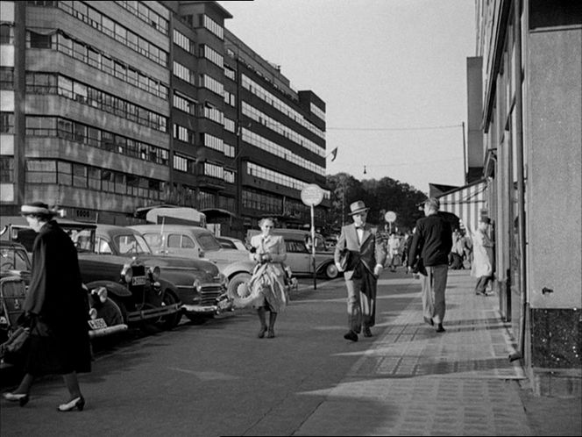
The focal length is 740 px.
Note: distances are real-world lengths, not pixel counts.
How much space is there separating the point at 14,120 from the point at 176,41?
87 centimetres

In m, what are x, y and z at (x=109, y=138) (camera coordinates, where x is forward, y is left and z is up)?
(3.78, 0.93, 0.41)

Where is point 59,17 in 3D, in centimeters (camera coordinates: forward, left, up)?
(228, 71, 62)

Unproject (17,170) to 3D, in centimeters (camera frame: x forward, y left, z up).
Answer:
(434, 160, 28)

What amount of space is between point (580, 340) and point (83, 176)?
173 inches

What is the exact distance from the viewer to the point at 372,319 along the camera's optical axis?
1119cm

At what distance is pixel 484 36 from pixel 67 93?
67.3ft

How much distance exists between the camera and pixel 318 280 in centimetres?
3039

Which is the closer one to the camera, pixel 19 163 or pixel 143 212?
pixel 19 163

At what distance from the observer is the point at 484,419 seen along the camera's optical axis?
5.11 metres

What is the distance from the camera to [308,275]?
3105 centimetres

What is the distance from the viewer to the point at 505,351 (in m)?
9.19

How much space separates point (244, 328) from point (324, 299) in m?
6.61

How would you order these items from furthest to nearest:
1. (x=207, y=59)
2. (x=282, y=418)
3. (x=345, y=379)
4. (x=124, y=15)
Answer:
(x=207, y=59)
(x=345, y=379)
(x=282, y=418)
(x=124, y=15)

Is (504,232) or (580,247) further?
(504,232)

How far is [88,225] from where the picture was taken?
41.6ft

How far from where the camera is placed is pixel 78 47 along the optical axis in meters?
2.73

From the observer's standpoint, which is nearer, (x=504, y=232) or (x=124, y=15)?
(x=124, y=15)

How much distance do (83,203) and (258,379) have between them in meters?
2.81

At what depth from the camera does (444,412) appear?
539 centimetres

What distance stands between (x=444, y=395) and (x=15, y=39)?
4.61 metres

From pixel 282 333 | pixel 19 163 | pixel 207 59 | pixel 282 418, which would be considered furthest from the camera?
pixel 207 59

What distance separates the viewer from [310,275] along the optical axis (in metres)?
31.2
